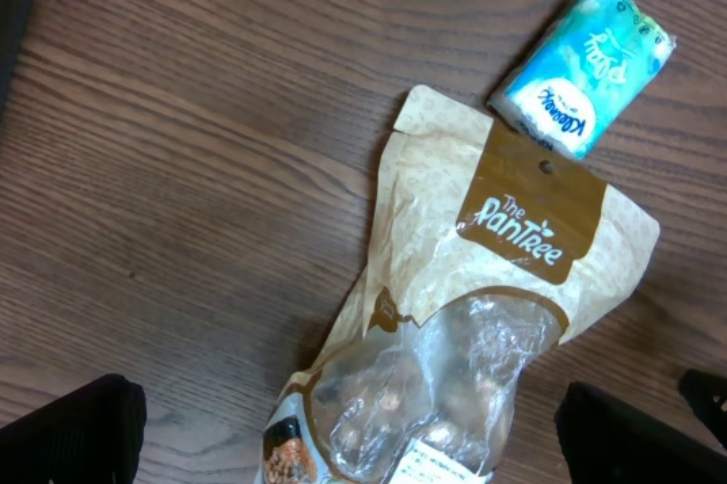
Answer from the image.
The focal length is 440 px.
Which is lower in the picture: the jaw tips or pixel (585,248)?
The jaw tips are lower in the picture.
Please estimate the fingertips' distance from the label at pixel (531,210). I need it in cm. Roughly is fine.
roughly 15 cm
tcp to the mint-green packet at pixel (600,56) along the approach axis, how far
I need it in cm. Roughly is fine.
16 cm forward.
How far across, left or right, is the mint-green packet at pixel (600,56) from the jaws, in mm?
It's 120 mm right.
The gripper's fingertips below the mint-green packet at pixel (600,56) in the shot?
Yes.
